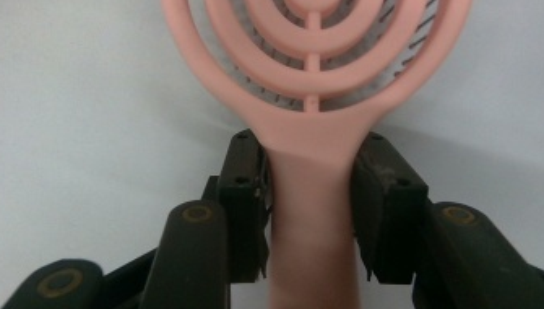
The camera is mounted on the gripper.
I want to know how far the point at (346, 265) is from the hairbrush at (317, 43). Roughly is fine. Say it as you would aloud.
five centimetres
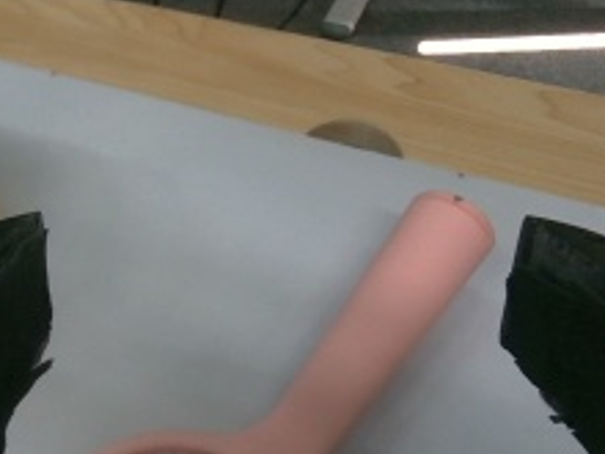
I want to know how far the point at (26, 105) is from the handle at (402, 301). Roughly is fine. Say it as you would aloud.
twenty centimetres
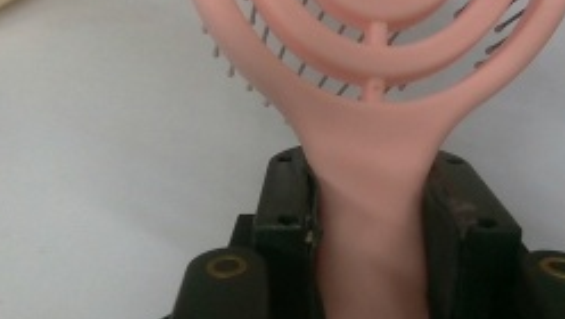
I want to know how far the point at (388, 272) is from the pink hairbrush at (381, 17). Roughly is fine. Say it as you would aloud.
four centimetres
